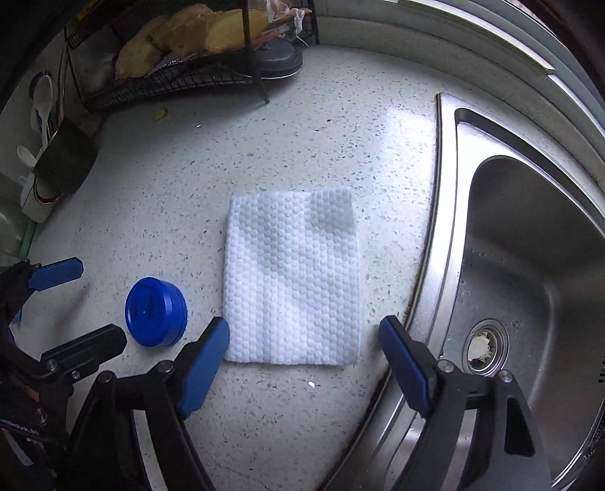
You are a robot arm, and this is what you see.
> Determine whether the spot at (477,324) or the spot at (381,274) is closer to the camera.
spot at (381,274)
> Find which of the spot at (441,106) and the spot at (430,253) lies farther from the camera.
spot at (441,106)
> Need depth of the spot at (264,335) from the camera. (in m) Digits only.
0.12
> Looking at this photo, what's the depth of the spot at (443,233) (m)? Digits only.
0.12
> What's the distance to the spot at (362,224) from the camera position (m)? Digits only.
0.13
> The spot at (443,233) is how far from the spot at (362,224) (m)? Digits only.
0.05
